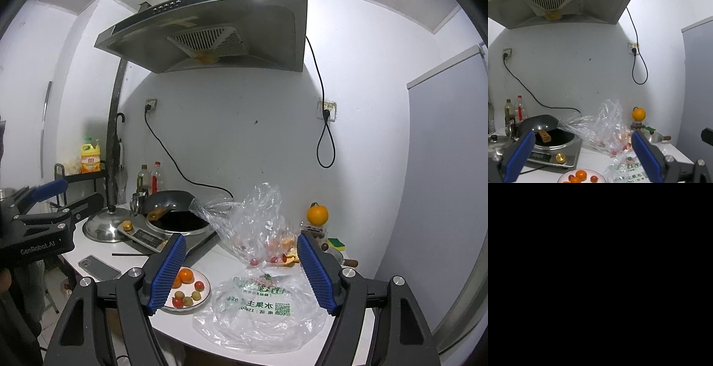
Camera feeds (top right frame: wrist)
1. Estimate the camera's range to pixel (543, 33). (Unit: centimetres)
Around 82.7 cm.
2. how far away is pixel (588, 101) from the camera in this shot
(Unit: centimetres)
The camera is 90.8 cm from pixel (588, 101).
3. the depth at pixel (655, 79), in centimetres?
Maybe 96.3 cm.
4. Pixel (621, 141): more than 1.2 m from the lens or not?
no
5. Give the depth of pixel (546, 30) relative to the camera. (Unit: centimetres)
It's about 82.7 cm away.
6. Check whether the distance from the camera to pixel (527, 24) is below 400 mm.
no
